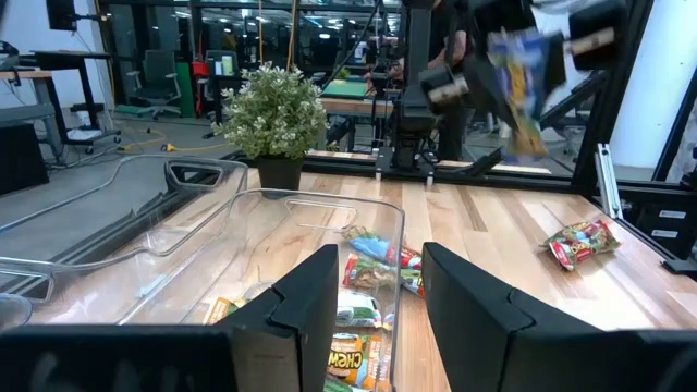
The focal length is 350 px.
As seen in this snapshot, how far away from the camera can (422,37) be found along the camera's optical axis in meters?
0.65

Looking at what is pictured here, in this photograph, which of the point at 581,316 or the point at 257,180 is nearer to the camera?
the point at 581,316

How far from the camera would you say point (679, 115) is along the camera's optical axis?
8.581ft

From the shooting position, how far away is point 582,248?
1.539 ft

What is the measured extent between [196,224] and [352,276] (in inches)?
10.96

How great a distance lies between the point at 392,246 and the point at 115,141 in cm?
512.8

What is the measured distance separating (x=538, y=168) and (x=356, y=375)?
762 mm

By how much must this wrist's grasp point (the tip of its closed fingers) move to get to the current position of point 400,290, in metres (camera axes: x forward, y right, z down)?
(0.293, 0.045, 0.084)

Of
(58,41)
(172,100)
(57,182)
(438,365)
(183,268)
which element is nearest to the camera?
(438,365)

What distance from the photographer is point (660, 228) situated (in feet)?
2.36

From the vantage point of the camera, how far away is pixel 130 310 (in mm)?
357

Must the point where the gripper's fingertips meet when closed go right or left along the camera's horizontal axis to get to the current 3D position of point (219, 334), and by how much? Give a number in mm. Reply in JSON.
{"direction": "left", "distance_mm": 24}

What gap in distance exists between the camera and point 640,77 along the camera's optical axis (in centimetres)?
283.5

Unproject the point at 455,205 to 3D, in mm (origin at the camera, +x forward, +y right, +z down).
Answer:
(658, 194, 10)

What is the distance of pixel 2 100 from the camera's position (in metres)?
3.40

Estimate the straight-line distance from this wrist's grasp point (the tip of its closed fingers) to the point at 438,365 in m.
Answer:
0.25

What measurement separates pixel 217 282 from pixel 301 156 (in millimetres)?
263

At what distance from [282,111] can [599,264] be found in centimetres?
50.6

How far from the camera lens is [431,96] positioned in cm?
38.8

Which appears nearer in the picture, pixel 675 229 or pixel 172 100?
pixel 675 229

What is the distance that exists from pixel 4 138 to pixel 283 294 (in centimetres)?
413.8

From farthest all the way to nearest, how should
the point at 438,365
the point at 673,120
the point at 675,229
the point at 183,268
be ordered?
the point at 673,120, the point at 675,229, the point at 183,268, the point at 438,365

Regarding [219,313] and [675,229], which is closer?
[219,313]

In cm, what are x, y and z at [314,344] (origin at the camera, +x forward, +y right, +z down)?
(7.0, -0.7, 2.9)

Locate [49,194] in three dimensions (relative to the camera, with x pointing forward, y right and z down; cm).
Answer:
(307.1, -266.1, -4.8)

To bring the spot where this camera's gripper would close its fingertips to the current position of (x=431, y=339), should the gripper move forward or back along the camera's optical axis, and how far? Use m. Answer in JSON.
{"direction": "forward", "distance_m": 0.229}

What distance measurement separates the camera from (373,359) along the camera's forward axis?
26.7 cm
